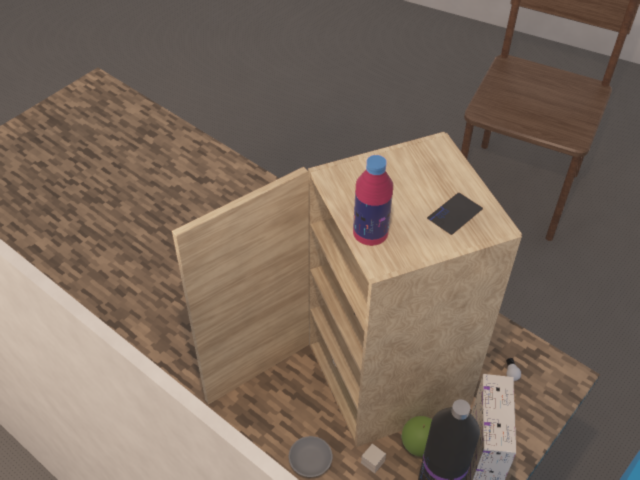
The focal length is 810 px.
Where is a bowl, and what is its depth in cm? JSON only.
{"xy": [310, 456], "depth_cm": 164.9}
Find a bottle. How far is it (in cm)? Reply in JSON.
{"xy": [373, 203], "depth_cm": 122.6}
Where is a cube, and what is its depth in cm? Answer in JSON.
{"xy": [373, 458], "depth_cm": 161.4}
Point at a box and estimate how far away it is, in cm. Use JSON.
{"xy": [494, 429], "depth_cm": 146.7}
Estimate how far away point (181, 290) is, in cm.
192.8
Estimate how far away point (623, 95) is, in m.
3.611
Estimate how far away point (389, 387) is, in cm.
152.7
